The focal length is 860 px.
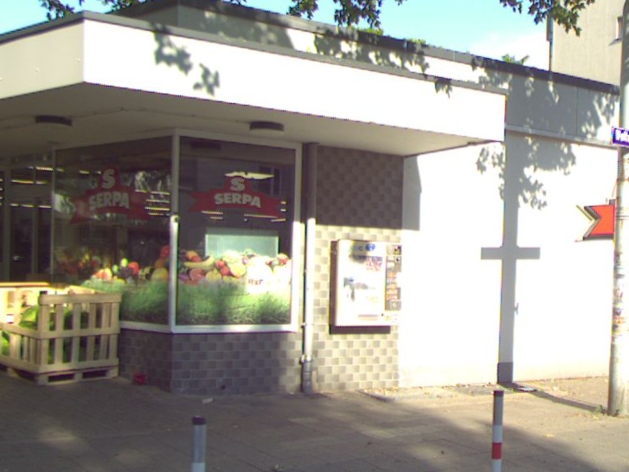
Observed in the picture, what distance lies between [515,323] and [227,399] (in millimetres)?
4596

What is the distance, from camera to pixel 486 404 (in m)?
10.0

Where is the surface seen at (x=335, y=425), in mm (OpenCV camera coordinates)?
(208, 1782, 8321)

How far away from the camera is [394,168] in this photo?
11.2 metres

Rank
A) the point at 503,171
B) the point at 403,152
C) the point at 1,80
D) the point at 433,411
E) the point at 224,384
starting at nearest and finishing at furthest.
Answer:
the point at 1,80 < the point at 433,411 < the point at 224,384 < the point at 403,152 < the point at 503,171

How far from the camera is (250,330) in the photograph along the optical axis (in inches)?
403

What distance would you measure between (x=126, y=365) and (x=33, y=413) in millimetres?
2008

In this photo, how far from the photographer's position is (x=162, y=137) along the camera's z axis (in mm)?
10825

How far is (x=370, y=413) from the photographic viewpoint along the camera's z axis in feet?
30.0

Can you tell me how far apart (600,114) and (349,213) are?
15.2ft

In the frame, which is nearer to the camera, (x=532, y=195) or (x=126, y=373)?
(x=126, y=373)

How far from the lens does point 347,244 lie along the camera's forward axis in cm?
1053

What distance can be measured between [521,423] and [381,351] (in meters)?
2.68

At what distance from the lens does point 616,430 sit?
851cm

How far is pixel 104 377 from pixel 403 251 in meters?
3.92

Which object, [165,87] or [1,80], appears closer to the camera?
[165,87]

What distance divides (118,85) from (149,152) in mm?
4578

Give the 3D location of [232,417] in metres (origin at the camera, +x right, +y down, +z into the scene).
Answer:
(-0.82, 1.78, 8.78)

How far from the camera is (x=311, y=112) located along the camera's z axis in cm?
872

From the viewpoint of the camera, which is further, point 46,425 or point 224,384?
point 224,384

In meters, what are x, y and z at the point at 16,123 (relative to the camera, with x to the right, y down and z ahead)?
(-3.33, -1.20, 10.29)

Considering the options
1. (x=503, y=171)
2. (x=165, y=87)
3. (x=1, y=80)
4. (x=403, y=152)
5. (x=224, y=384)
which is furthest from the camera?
(x=503, y=171)

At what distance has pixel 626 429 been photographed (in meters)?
8.55
